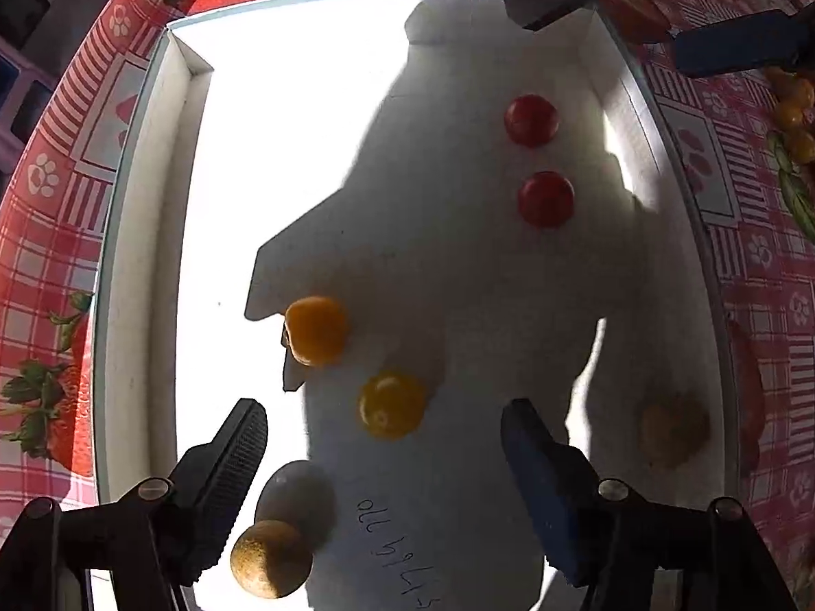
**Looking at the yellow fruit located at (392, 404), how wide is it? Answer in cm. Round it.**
2 cm

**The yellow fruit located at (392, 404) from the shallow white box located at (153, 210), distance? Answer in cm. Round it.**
They're about 12 cm apart.

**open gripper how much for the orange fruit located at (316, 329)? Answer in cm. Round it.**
It measures about 2 cm.

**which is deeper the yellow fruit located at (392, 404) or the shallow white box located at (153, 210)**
Looks like the shallow white box.

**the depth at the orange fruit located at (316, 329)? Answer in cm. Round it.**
Roughly 13 cm.

